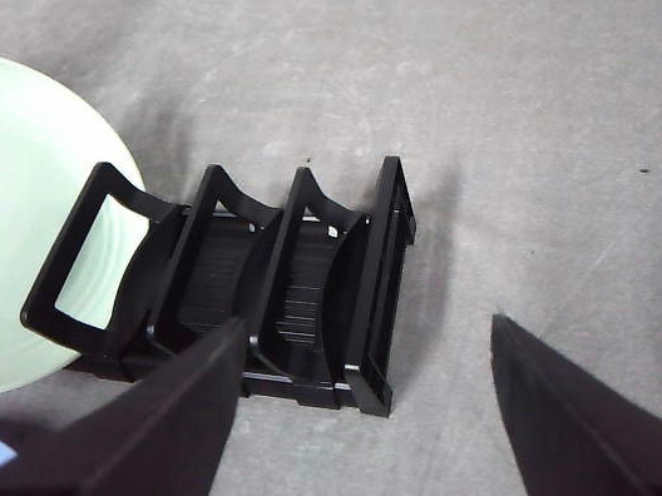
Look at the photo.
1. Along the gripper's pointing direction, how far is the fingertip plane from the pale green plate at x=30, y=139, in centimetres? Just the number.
25.8
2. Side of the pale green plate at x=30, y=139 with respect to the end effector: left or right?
left
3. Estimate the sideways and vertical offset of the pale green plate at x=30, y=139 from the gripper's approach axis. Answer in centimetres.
left: 21.9 / down: 2.6
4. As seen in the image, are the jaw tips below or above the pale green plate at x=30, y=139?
below
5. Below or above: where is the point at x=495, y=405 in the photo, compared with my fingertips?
below
